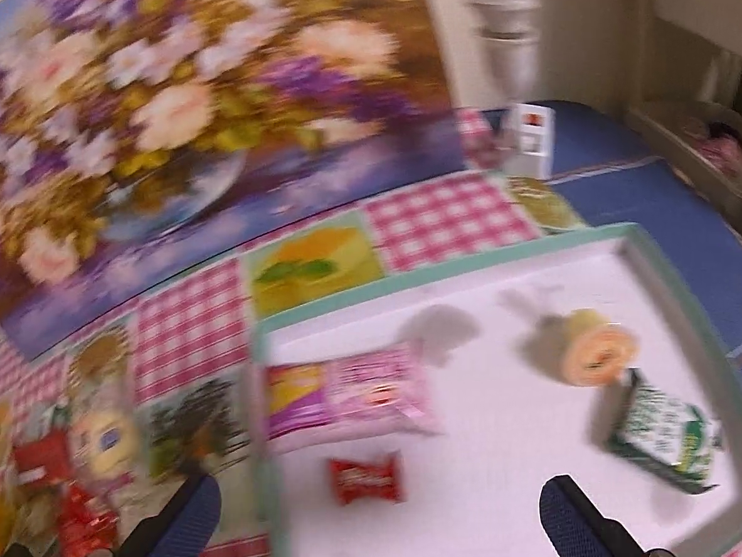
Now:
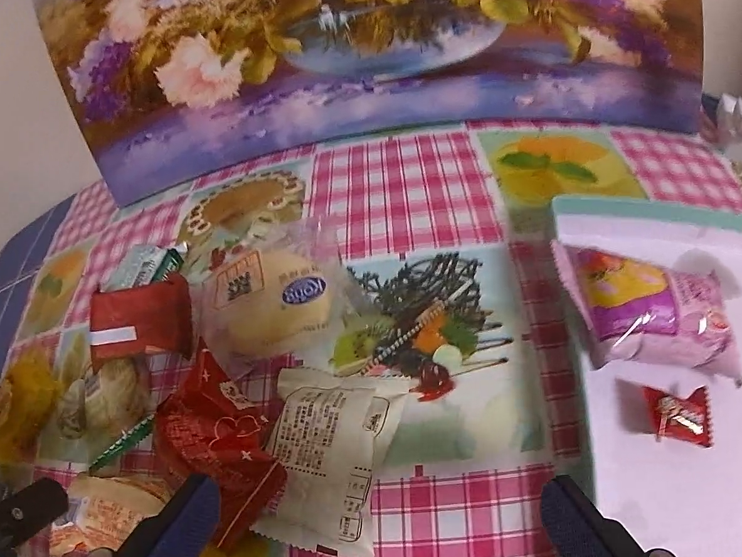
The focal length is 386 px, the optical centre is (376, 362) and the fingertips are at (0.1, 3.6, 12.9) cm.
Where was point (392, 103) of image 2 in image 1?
[183, 247]
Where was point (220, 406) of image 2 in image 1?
[86, 517]
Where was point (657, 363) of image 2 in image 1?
[345, 440]
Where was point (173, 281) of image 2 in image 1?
[56, 434]
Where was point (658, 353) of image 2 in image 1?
[333, 436]
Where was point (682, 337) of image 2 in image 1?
[340, 422]
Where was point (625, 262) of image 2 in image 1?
[291, 371]
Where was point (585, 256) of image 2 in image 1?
[267, 373]
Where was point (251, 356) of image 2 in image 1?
[104, 479]
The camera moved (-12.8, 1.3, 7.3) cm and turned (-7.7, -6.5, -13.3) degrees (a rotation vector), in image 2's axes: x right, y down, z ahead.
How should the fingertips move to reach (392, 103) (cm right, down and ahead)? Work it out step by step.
Match in image 1: (183, 247)
Lens distortion: too large to triangulate
Depth by eye ~ 25.1 cm
Right of the camera ~ 1.3 cm
Down from the camera ~ -20.2 cm
Offset = (right, down, depth) - fingertips = (1.3, -20.2, 25.1) - (0.1, 3.6, 12.9) = (1.2, -23.8, 12.2) cm
Between the fingers? no
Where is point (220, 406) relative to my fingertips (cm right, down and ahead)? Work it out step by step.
Match in image 1: (86, 517)
Lens distortion: too large to triangulate
Depth by eye ~ 15.9 cm
Right of the camera ~ -6.9 cm
Down from the camera ~ 1.9 cm
Offset = (right, down, depth) - fingertips = (-6.9, 1.9, 15.9) - (0.1, 3.6, 12.9) = (-7.0, -1.7, 3.0) cm
Between the fingers? no
